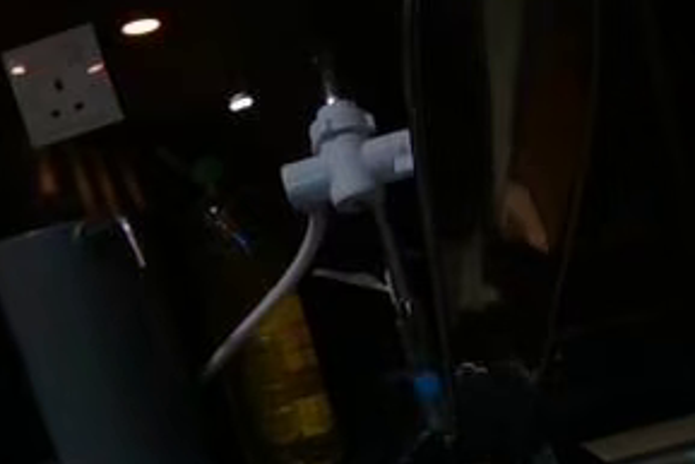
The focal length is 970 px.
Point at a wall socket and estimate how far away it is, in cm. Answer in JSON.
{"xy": [63, 87], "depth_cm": 78.3}
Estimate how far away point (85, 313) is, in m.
0.689
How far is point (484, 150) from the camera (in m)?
0.104
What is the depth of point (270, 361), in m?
0.754
